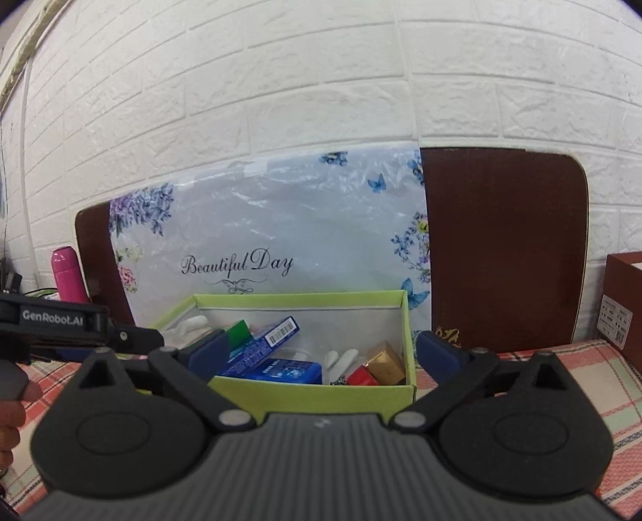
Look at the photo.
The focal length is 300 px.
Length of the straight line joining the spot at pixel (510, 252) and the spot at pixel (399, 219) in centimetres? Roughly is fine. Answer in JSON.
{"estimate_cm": 13}
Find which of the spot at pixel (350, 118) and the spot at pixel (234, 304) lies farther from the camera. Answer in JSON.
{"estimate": "spot at pixel (234, 304)"}
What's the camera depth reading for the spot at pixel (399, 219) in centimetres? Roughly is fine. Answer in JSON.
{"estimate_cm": 31}
